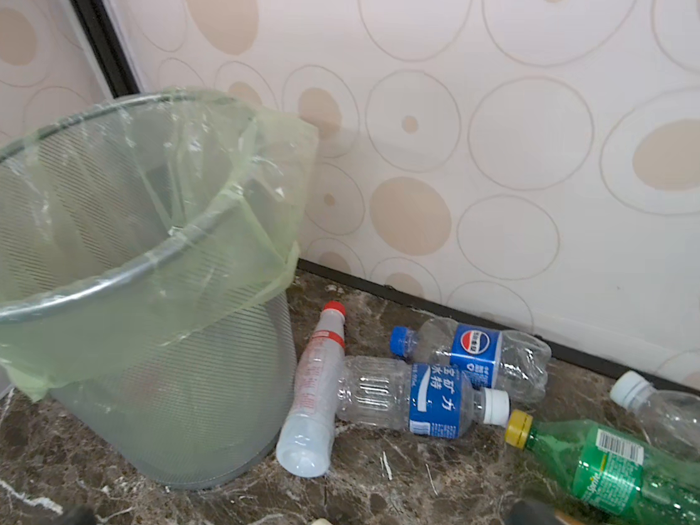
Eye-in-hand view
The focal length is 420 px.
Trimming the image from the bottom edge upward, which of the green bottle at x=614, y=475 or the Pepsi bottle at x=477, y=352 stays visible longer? the Pepsi bottle
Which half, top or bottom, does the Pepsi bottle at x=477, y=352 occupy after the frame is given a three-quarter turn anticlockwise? bottom
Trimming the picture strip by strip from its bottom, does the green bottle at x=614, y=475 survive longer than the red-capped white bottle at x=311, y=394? no
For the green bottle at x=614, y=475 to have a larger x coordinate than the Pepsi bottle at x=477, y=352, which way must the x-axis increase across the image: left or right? right
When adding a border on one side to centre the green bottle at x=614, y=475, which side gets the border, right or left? right
